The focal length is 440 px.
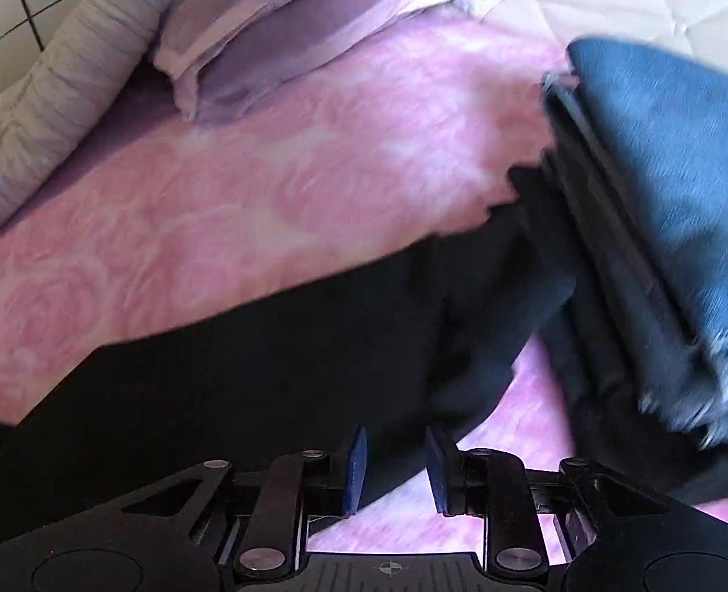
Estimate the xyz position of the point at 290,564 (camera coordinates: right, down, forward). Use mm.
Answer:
(-11, 39, 54)

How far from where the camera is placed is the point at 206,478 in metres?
0.080

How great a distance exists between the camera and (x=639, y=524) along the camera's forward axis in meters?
0.055

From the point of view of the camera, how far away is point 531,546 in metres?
0.056

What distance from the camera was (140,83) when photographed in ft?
1.432

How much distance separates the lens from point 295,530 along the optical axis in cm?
6.3

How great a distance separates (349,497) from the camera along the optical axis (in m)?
0.086

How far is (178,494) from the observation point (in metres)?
0.077

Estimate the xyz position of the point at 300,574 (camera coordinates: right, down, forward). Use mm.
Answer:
(-10, 39, 52)

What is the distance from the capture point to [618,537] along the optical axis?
0.053 meters

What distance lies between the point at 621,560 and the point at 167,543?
2.76 inches

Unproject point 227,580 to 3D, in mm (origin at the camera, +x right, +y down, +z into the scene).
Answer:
(-21, 41, 52)

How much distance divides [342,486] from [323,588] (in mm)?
36

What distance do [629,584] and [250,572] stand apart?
5.4cm

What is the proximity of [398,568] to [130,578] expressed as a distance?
0.040 metres

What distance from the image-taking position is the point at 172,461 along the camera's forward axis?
0.159 metres

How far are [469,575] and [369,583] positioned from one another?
1.4 centimetres
